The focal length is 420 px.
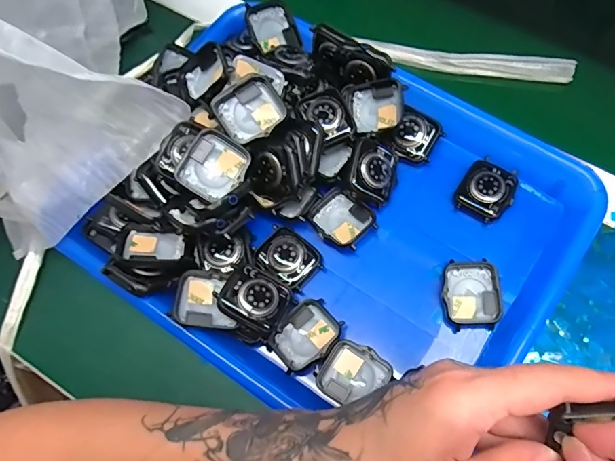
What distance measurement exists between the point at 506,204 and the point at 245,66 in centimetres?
20.9

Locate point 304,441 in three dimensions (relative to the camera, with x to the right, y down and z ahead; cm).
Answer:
(-0.1, 9.7, 18.6)

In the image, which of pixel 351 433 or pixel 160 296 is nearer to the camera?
pixel 351 433

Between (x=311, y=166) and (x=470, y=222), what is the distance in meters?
0.121

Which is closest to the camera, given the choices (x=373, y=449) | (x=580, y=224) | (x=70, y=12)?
(x=373, y=449)

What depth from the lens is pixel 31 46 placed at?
268 millimetres

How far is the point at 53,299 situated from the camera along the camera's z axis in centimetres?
34.7

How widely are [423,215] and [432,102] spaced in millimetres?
85

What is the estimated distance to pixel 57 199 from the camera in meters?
0.302

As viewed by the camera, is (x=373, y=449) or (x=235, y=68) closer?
(x=373, y=449)

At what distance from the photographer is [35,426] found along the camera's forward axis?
9.89 inches

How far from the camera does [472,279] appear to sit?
10.94 inches

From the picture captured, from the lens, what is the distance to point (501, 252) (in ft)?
0.947

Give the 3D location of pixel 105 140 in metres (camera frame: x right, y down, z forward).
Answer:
(-0.126, -0.055, 0.300)

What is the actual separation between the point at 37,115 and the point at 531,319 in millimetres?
361

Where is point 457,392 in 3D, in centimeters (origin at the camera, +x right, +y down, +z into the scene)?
(6.0, 6.5, 15.7)

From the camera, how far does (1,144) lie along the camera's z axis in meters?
0.325

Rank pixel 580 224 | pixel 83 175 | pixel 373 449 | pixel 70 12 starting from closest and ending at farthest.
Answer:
1. pixel 373 449
2. pixel 580 224
3. pixel 83 175
4. pixel 70 12

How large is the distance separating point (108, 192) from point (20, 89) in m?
0.085

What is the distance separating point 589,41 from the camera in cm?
90.1

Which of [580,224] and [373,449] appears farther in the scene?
[580,224]

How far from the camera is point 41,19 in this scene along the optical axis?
349mm

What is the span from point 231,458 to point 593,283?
0.258m
